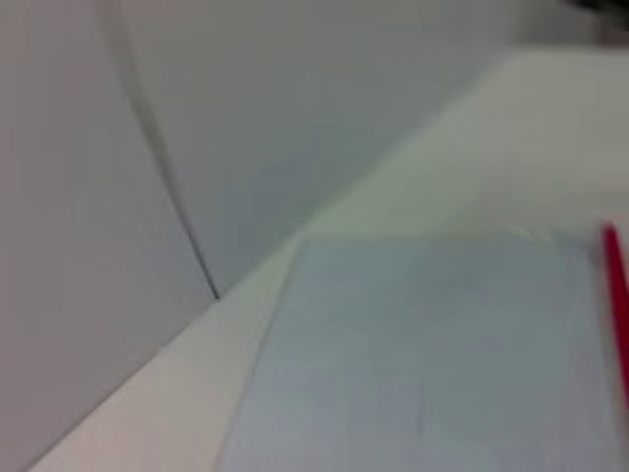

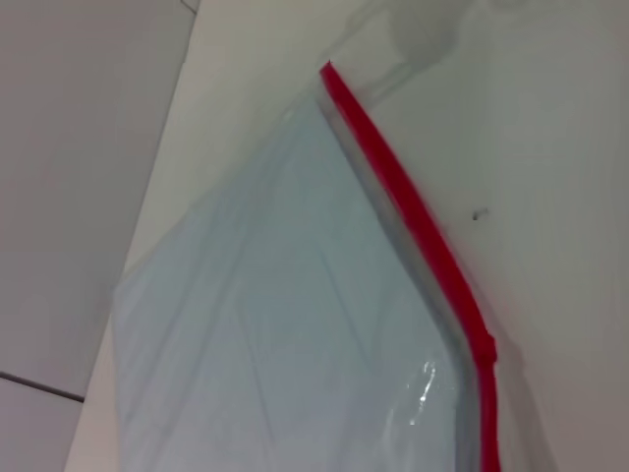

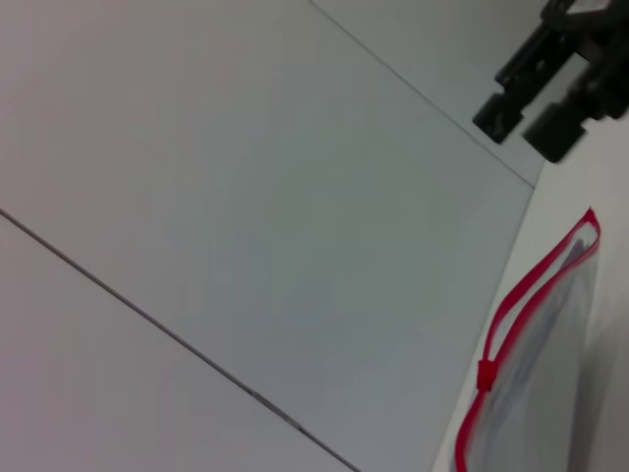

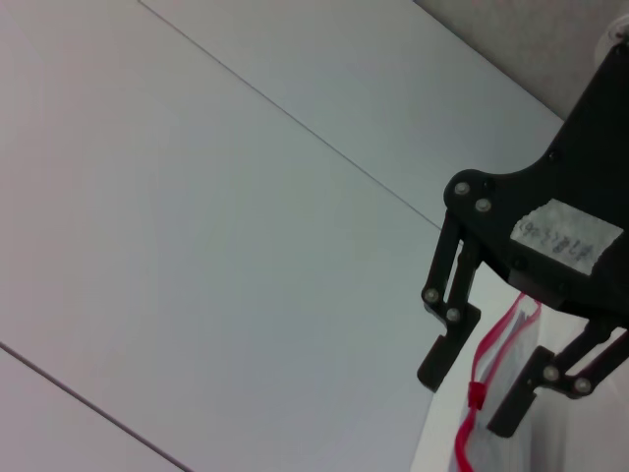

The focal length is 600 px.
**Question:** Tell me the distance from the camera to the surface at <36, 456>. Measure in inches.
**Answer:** ~16.0 inches

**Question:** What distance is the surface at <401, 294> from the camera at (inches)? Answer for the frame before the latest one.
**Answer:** ~21.5 inches

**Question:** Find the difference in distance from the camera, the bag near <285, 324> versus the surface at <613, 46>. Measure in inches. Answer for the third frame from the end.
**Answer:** ~2.4 inches

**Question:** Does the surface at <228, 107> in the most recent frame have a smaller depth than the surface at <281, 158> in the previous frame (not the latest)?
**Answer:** no

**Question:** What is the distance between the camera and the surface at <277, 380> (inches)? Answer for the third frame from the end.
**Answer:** ~11.5 inches

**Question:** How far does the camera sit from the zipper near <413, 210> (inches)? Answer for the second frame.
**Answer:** ~10.9 inches

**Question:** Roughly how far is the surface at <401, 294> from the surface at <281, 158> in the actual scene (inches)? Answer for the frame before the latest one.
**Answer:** ~6.5 inches

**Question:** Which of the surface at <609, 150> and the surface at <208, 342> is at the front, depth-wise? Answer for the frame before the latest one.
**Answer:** the surface at <208, 342>

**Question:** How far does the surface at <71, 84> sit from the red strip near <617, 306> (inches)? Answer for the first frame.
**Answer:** ~13.4 inches

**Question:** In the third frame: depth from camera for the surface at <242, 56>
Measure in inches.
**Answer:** ~22.5 inches

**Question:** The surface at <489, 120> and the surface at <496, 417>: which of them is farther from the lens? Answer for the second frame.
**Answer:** the surface at <489, 120>

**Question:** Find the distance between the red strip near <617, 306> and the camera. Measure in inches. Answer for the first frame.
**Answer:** ~14.3 inches

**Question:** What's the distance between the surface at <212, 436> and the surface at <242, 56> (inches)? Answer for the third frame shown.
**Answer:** ~13.6 inches

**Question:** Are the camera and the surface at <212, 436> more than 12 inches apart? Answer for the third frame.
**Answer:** yes

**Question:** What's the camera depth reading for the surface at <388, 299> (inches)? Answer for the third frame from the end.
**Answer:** ~10.4 inches

